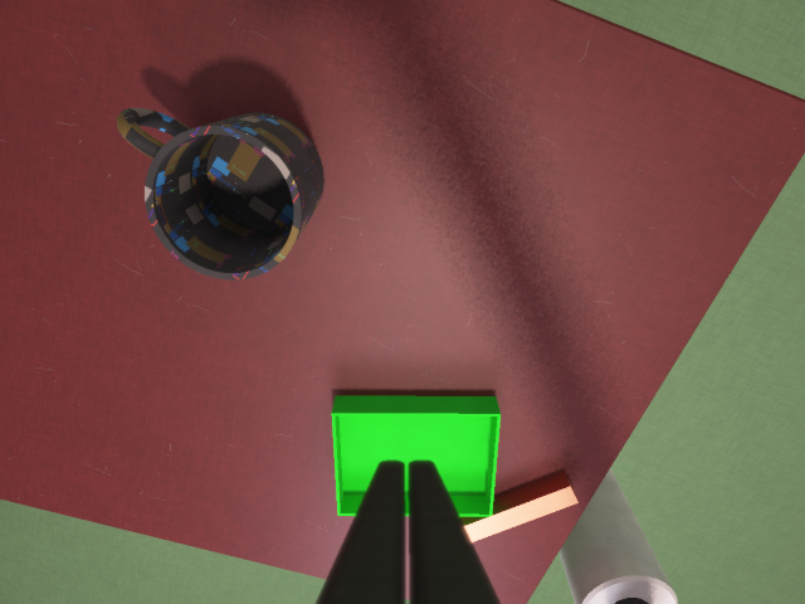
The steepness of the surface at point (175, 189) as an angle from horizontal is 90 degrees.
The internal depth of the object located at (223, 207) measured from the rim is 9 cm.
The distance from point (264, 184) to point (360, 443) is 22 cm.
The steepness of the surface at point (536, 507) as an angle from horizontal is 1 degree.
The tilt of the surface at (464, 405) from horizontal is 90 degrees.
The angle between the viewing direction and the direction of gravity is 23 degrees.
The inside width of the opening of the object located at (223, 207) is 7 cm.
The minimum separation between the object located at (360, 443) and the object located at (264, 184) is 14 cm.
